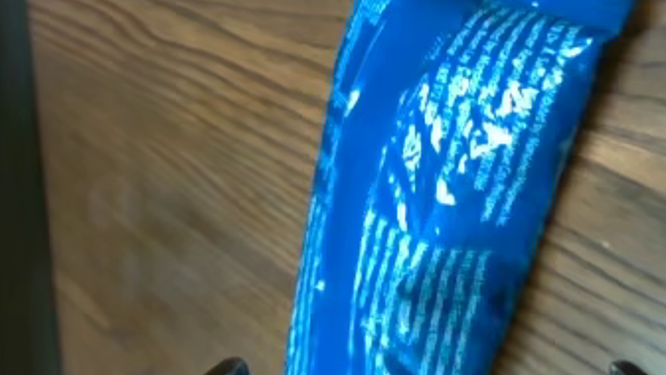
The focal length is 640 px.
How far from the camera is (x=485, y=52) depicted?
0.107 metres

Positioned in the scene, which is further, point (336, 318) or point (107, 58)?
point (107, 58)

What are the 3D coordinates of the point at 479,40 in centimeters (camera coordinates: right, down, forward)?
(2.5, -2.6, 10.8)

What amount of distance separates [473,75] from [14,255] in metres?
0.326

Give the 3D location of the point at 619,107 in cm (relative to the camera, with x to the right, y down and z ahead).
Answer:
(5.4, -1.5, 11.4)

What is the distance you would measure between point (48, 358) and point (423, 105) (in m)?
0.363

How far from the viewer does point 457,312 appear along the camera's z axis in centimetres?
12.4

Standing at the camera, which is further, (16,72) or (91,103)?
(16,72)

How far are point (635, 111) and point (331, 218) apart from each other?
0.066 m

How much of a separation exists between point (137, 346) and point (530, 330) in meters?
0.223

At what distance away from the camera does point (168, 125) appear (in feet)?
0.809

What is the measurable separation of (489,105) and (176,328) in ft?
0.673

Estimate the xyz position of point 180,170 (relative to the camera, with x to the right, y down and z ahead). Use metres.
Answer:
(-0.055, -0.007, 0.246)

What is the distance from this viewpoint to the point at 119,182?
0.289 metres

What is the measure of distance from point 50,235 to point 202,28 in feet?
0.682

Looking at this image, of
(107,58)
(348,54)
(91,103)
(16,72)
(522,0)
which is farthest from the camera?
(16,72)

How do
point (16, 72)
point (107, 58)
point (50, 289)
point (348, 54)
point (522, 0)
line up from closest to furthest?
1. point (522, 0)
2. point (348, 54)
3. point (107, 58)
4. point (16, 72)
5. point (50, 289)

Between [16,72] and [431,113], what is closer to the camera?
[431,113]

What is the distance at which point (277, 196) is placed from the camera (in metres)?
0.203

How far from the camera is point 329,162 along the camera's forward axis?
0.452ft

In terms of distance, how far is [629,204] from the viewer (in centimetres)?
11.6

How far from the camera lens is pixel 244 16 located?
0.647 ft

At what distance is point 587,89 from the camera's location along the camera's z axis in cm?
10.2
